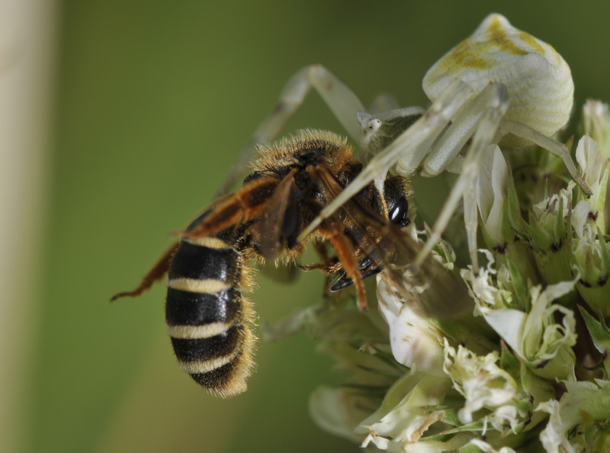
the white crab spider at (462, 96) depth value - 3.6 centimetres
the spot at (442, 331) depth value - 3.6 centimetres
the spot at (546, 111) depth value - 3.8 centimetres
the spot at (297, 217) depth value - 3.4 centimetres
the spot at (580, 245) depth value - 3.4 centimetres
